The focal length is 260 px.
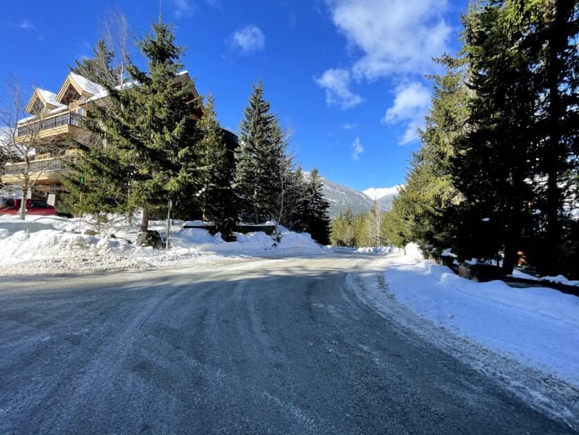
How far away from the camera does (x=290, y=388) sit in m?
2.39

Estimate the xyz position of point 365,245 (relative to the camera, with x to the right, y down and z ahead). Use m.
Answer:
(19.53, 7.19, 66.06)

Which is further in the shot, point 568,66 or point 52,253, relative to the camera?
point 52,253

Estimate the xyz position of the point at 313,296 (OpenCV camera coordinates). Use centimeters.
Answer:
(55, 180, 586)

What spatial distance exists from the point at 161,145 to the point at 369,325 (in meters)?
12.7

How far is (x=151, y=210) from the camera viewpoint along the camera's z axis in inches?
527

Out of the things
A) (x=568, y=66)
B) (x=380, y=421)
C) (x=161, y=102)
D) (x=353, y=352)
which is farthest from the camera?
(x=161, y=102)

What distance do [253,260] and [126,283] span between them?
733 centimetres

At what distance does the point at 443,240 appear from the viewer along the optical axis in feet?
31.2

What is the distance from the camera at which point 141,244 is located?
12.8 metres

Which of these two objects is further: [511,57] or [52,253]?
[52,253]

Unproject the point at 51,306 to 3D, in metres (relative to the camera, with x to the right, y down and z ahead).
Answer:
(-4.17, 1.56, 4.51)

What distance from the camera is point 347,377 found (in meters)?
2.61

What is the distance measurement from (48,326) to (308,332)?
12.1 ft

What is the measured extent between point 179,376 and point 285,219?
96.1 feet

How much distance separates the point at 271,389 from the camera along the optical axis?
235 cm

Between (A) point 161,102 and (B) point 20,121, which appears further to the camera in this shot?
(B) point 20,121

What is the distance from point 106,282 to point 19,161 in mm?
18994

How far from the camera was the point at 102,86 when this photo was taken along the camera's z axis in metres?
12.8

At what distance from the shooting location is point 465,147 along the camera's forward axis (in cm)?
831

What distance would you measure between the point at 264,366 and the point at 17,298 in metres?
5.46

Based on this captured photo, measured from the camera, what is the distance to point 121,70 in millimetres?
15734

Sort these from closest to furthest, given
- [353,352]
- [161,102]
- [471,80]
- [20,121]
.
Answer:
[353,352], [471,80], [161,102], [20,121]
